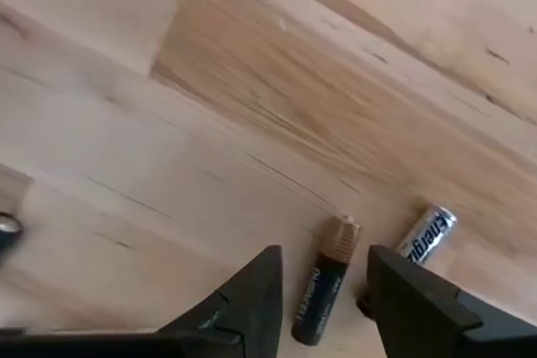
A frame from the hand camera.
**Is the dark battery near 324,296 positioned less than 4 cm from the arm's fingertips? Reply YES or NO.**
YES.

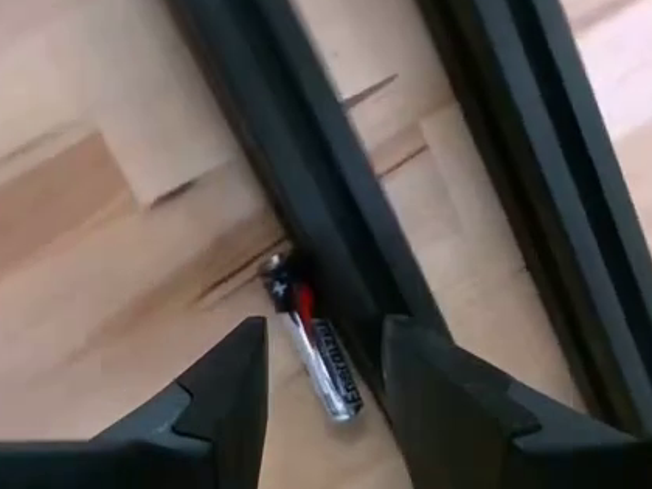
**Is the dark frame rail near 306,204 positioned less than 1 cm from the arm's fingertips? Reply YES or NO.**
NO.

